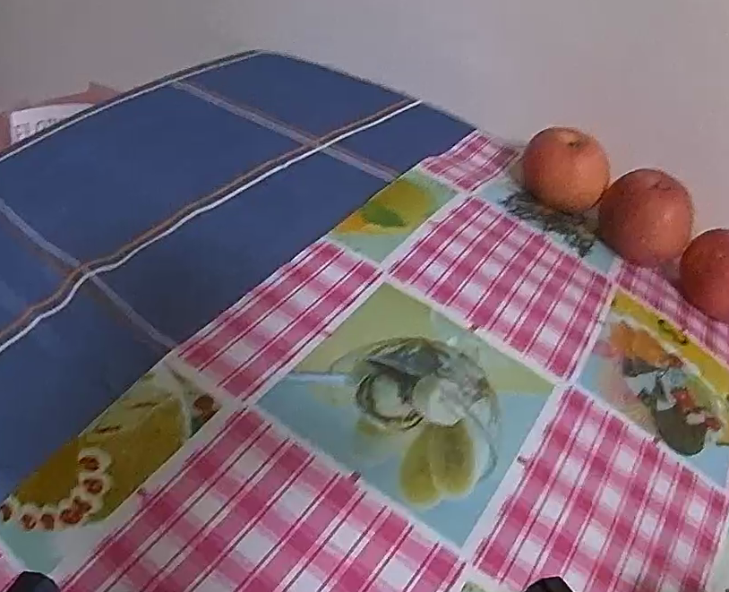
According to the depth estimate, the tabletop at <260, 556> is eighteen centimetres from the camera.
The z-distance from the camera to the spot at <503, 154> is forty-six centimetres.
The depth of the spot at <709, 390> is thirty centimetres.
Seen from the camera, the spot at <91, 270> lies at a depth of twenty-eight centimetres.
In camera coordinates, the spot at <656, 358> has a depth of thirty centimetres.
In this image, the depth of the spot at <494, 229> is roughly thirty-six centimetres.
